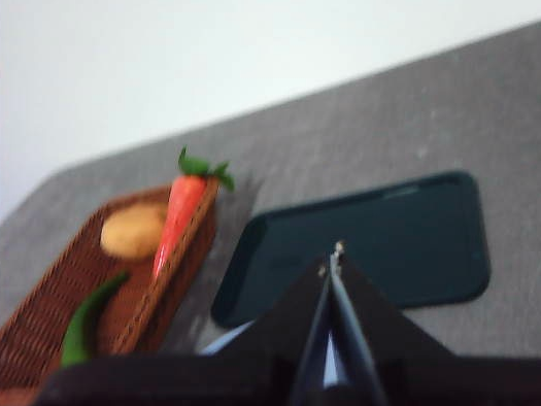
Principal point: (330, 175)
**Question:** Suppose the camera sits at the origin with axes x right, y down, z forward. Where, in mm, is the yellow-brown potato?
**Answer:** -225, 63, 526

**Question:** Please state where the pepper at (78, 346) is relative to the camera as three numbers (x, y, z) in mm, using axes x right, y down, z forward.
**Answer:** -247, 168, 458

